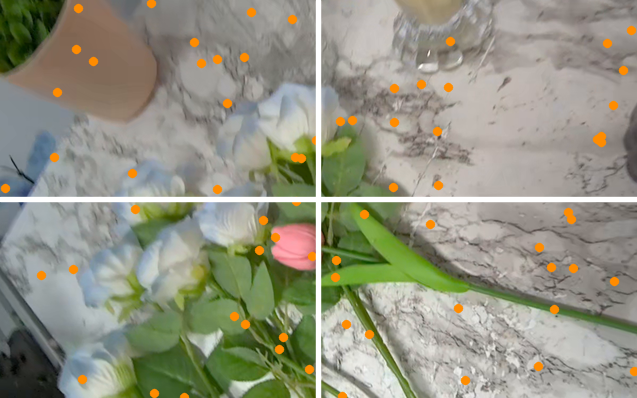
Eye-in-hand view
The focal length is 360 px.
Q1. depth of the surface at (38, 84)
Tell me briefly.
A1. Maybe 42.0 centimeters.

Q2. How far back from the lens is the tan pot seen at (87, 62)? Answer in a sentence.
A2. The camera is 41.0 centimeters from the tan pot seen at (87, 62).

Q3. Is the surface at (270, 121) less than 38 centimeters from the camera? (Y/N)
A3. Y

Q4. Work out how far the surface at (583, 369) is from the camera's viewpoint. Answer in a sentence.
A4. It's about 21.6 centimeters away.

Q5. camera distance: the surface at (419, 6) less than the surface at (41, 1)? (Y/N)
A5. Y

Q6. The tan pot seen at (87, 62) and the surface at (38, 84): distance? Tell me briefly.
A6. About 6.0 centimeters, straight-line.

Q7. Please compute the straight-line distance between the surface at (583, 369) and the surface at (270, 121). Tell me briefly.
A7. About 28.0 centimeters apart.

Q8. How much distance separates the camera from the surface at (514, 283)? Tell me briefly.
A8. Depth: 25.0 centimeters.

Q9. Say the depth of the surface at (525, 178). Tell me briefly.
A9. Maybe 26.9 centimeters.

